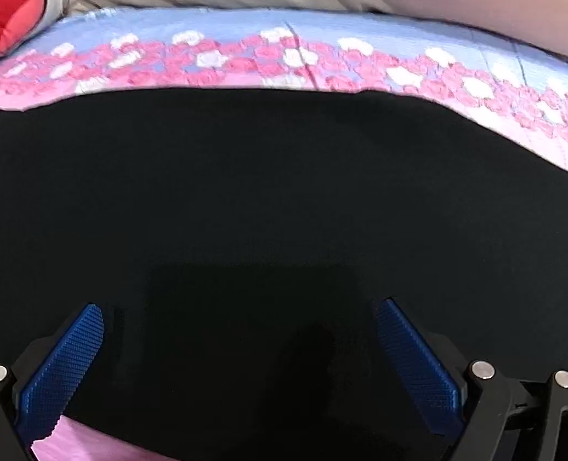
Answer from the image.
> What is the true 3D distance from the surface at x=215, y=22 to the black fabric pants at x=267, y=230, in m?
approx. 0.338 metres
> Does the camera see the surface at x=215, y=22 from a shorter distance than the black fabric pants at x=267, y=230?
no
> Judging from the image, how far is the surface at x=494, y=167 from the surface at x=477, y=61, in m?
approx. 0.237 metres
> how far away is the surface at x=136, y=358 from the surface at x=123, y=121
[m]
approx. 0.144 metres
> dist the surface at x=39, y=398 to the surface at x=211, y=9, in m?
approx. 0.485 metres
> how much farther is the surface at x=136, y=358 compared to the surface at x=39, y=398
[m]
approx. 0.067 metres
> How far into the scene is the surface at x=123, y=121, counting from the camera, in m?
approx. 0.186 metres
